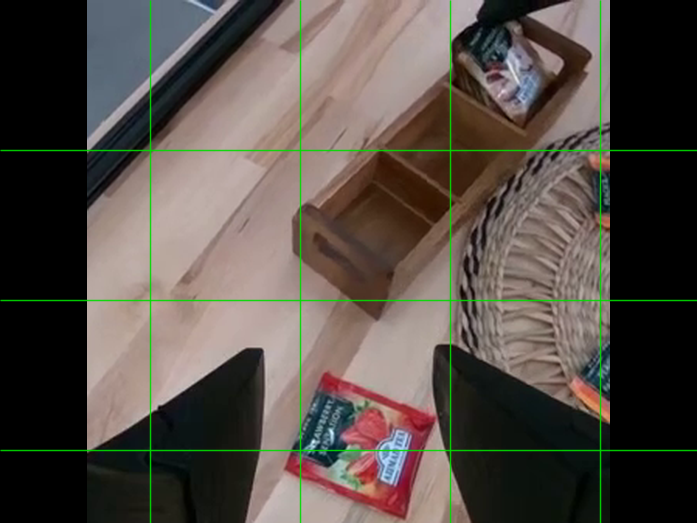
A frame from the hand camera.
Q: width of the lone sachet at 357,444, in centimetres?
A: 7.4cm
